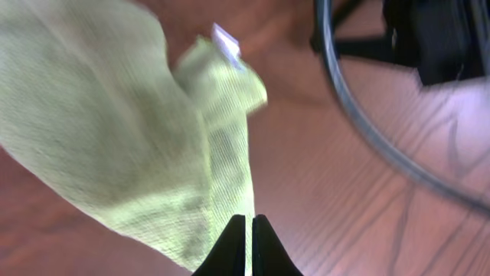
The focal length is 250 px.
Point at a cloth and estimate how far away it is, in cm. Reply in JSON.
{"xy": [125, 130], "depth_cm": 17.8}
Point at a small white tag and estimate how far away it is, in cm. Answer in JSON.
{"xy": [225, 41], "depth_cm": 21.0}
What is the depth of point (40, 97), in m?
0.165
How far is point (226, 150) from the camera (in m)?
0.194
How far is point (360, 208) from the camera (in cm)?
21.3
